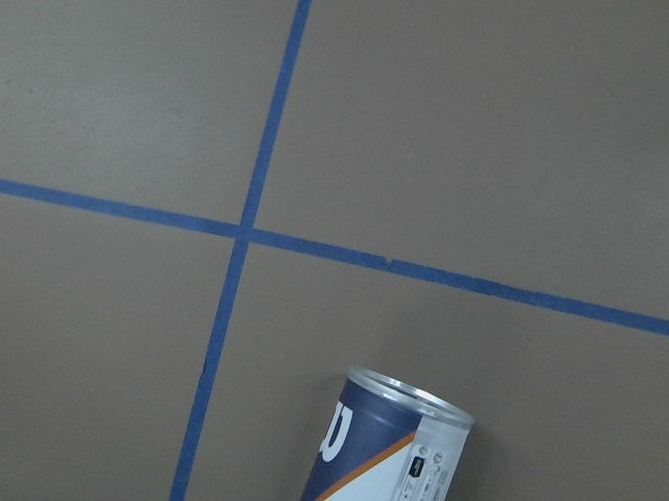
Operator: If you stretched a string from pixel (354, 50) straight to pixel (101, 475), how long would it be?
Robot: 0.347 m
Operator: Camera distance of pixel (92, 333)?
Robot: 0.336 m
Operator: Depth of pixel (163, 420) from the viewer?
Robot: 0.325 m
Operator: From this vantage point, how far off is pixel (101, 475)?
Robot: 0.321 m
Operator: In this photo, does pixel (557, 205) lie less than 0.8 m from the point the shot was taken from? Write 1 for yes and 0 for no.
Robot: 1
